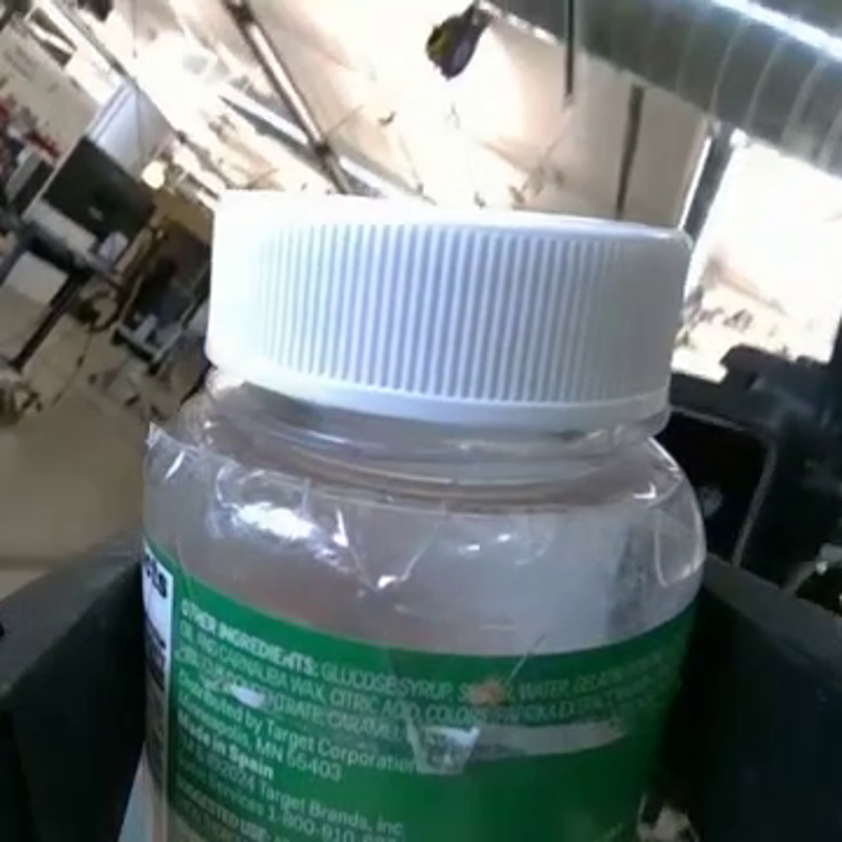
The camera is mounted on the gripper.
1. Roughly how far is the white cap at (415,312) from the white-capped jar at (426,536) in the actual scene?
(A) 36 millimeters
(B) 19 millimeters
B
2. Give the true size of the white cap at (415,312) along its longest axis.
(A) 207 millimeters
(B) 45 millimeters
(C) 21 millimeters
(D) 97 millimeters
B
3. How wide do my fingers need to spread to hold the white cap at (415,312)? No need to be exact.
17 millimeters
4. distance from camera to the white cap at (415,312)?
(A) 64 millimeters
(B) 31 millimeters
A
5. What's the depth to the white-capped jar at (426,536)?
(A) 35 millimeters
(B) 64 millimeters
B
